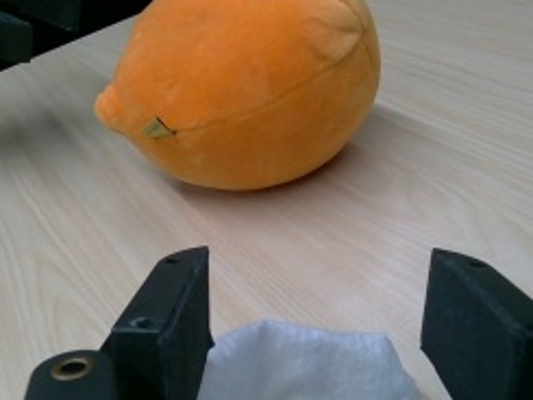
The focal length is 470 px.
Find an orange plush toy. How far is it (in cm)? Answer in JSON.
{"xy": [238, 94], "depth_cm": 21.3}
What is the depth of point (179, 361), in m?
0.077
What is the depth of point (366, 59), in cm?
22.7
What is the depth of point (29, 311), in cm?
23.6
